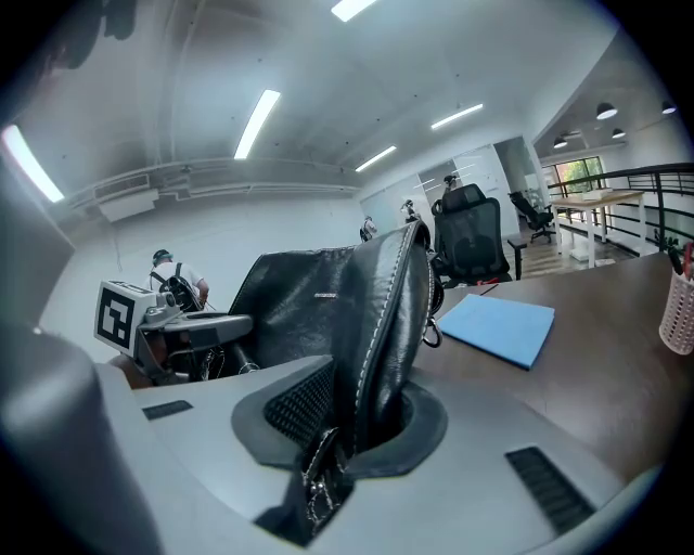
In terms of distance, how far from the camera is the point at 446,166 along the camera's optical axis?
3612mm

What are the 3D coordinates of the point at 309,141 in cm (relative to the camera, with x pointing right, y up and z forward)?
(-89.0, 332.1, 334.3)

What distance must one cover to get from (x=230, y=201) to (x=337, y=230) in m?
2.988

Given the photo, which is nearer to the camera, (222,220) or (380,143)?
(222,220)

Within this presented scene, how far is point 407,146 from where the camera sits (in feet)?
13.038

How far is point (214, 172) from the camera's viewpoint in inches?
96.14

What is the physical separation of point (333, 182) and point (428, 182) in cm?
284.1

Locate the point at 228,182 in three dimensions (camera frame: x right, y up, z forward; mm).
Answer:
(-2389, 1893, 2653)

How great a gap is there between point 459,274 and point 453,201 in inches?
24.48

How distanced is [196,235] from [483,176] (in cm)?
670.7

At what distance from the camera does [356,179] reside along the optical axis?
17.579 ft

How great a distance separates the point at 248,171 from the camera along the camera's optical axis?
2.940 m

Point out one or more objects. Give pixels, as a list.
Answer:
- backpack (305,305)
- blue folder (498,326)

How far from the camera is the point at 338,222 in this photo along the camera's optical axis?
4.966 metres

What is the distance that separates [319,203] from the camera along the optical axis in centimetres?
456.1

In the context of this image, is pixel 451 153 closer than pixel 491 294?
No

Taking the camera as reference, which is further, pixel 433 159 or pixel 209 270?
pixel 433 159

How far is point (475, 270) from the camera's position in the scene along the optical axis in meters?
1.155
